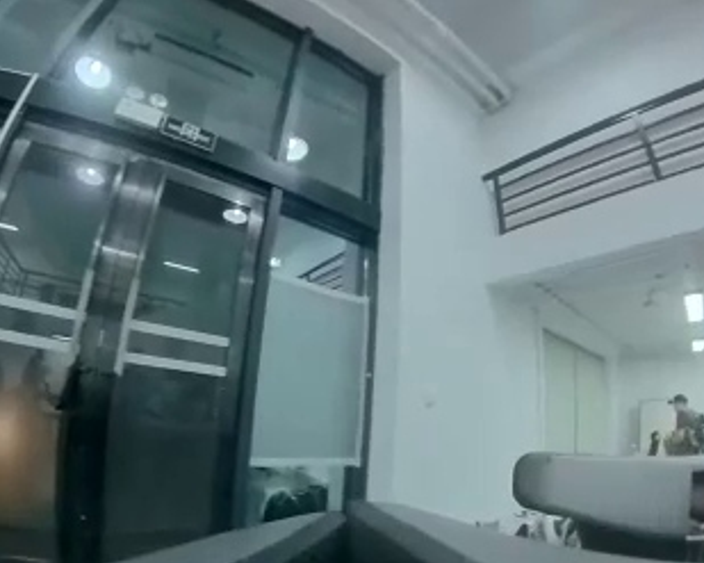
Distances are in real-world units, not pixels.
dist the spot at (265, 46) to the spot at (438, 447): 3.52 metres
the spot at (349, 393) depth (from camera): 2.27 metres
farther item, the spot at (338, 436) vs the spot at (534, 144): the spot at (534, 144)
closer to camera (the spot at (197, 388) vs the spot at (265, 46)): the spot at (197, 388)
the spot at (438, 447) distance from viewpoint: 2.22 metres
